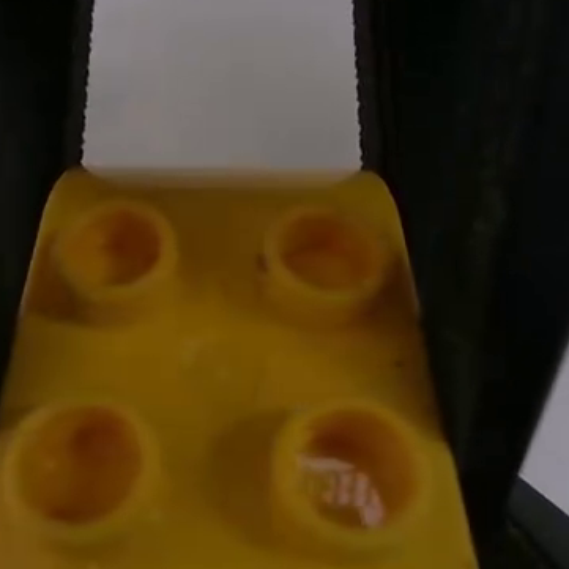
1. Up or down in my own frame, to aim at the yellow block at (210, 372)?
Up.
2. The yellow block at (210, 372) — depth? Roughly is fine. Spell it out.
Six centimetres.
